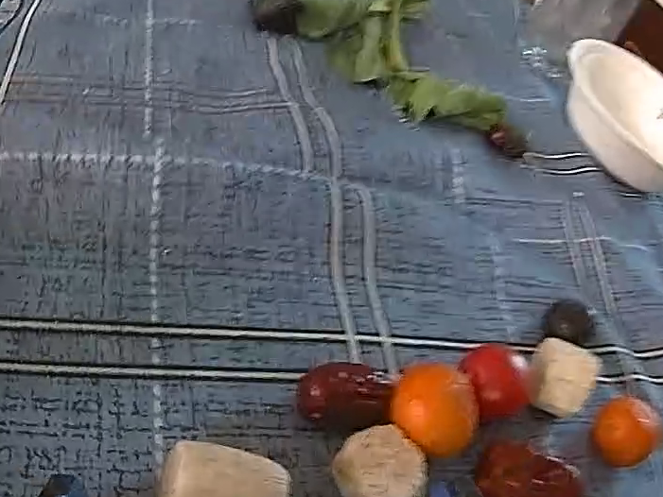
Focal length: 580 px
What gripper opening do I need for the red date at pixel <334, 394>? 30 mm.
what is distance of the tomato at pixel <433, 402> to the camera 178 mm.
